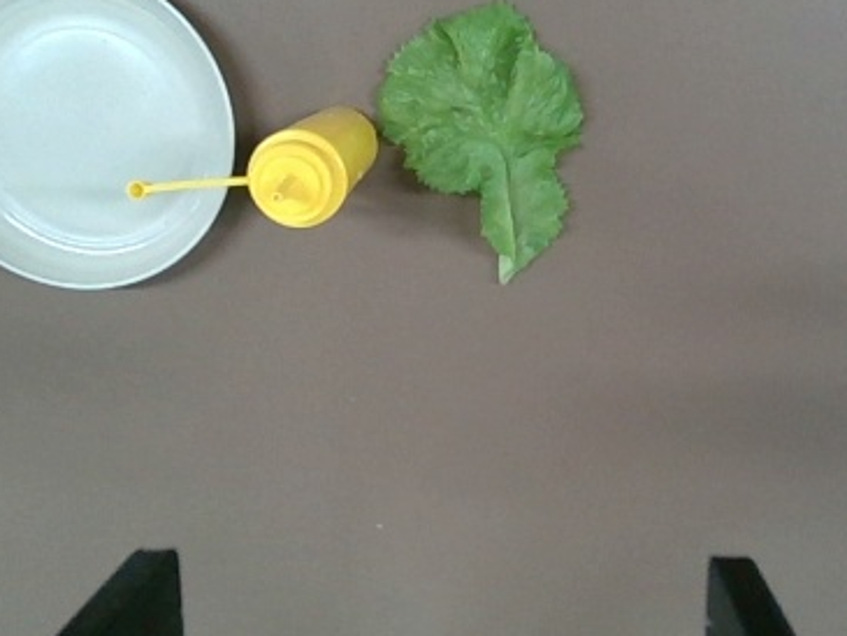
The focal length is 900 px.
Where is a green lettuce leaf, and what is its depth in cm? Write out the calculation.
Pixel: (483, 107)
Opposite edges: (420, 35), (565, 213)
Span in pixels = sqrt((565 - 420)^2 + (213 - 35)^2) = 230 px
Physical span ≈ 14.2 cm
Distance = focal length * physical span / span in pixels = 900 * 14.2 / 230 = 55.6 cm
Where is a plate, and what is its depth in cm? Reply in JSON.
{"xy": [59, 84], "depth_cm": 55.0}
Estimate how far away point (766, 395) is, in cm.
61.3
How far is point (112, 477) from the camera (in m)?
0.62
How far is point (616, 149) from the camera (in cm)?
57.2
